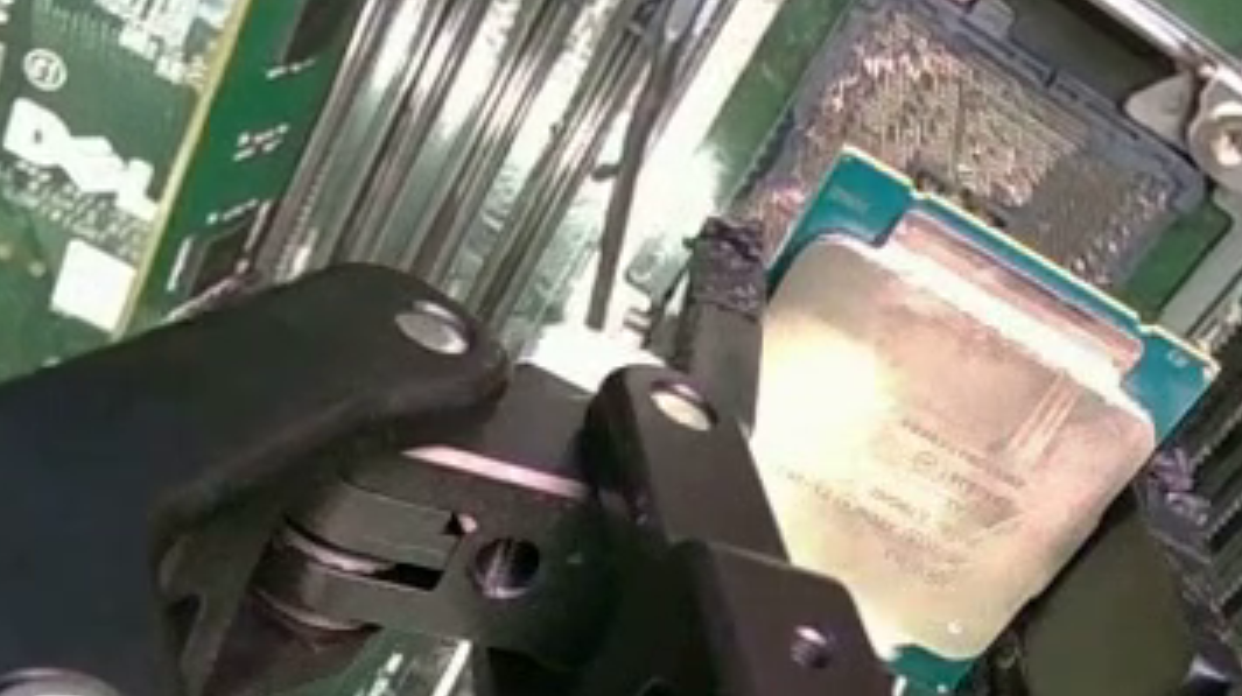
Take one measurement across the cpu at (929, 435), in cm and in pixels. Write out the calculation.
Physical span ≈ 4.1 cm
Edge pixels: (763, 332), (1087, 533)
Span in the image = √((1087 - 763)² + (533 - 332)²) = 381 px
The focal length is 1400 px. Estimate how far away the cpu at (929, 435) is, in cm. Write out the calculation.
Distance from the camera = focal length × physical span / span in the image = 1400 × 4.1 / 381 = 15.1 cm
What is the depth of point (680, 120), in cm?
17.8
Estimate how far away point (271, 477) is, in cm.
8.5
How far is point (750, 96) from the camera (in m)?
0.176
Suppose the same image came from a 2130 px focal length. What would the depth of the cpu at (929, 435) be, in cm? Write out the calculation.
Distance from the camera = focal length × physical span / span in the image = 2130 × 4.1 / 381 = 22.9 cm
